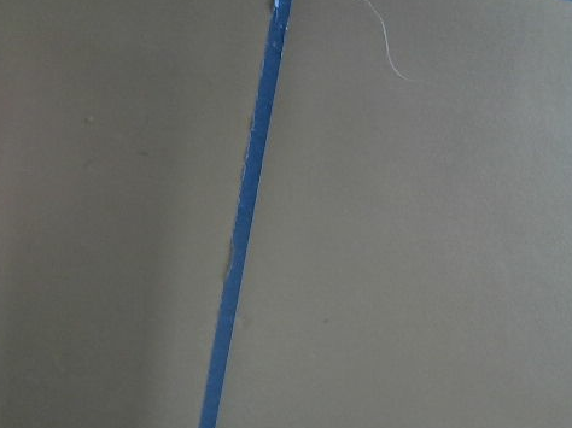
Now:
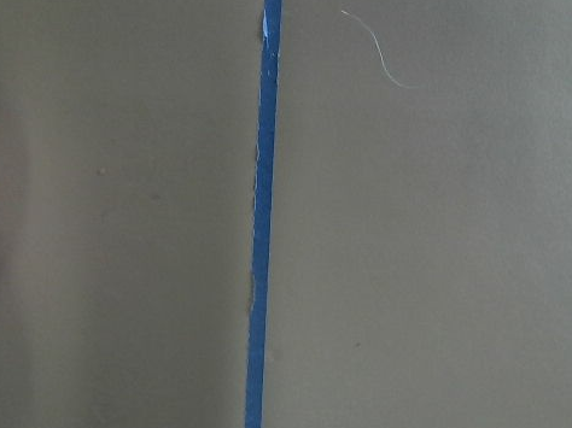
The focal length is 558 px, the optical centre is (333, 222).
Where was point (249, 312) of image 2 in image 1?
[224, 279]
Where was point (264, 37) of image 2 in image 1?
[275, 8]
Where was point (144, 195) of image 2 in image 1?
[131, 150]
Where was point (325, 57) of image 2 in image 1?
[332, 37]
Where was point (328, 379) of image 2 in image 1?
[294, 350]
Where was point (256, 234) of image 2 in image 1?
[241, 203]
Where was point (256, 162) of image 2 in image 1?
[250, 132]
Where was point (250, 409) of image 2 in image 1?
[214, 371]
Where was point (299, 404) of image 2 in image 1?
[263, 371]
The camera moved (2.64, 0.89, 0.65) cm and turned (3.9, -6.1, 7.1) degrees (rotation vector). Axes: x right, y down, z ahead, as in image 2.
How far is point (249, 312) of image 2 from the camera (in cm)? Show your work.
Same point in image 1: (224, 279)
Lens distortion: small
Without the rotation = (224, 279) rotated by (-3.9, 6.1, -7.1) degrees = (294, 326)
Disparity in x = 294 - 249 = 45 px
Pixels from centre = 294 - 333 = -39 px
Depth = (focal length * move right - pixels from centre * move ahead) / disparity = (558 * 2.64 - (-39) * 0.65) / 45 = (1473.12 - (-25.35)) / 45 = 1498.47 / 45 = 33.3 cm
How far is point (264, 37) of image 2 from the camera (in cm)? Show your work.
Same point in image 1: (275, 8)
Lens distortion: small
Without the rotation = (275, 8) rotated by (-3.9, 6.1, -7.1) degrees = (312, 57)
Disparity in x = 312 - 264 = 48 px
Pixels from centre = 312 - 333 = -21 px
Depth = (focal length * move right - pixels from centre * move ahead) / disparity = (558 * 2.64 - (-21) * 0.65) / 48 = (1473.12 - (-13.65)) / 48 = 1486.77 / 48 = 31.0 cm
